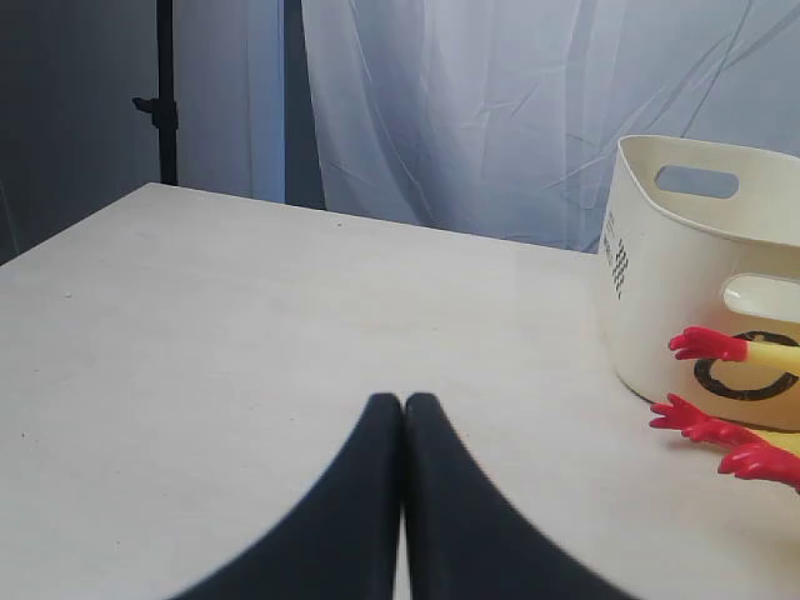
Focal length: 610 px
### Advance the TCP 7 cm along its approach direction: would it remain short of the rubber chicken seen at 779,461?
yes

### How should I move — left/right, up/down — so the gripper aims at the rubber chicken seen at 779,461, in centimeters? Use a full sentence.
To face the rubber chicken seen at 779,461 head-on, the hand should translate 18 cm to the right and 11 cm down.

